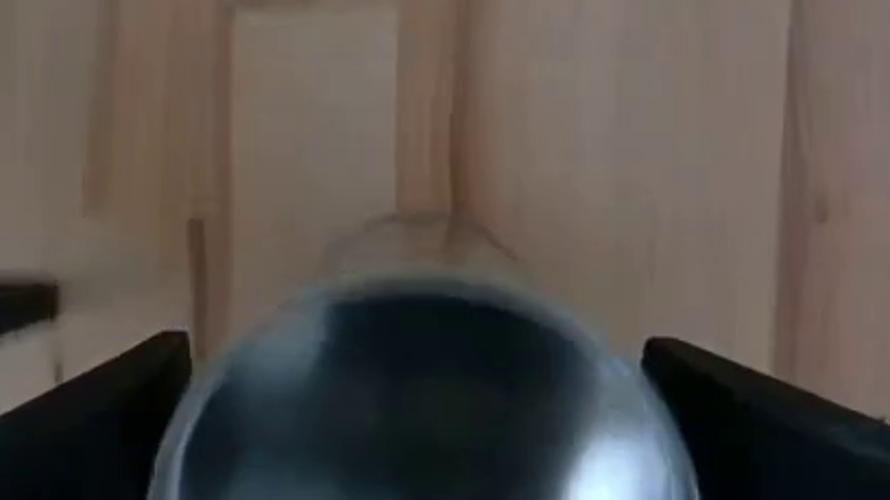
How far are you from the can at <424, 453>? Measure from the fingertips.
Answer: about 2.5 centimeters
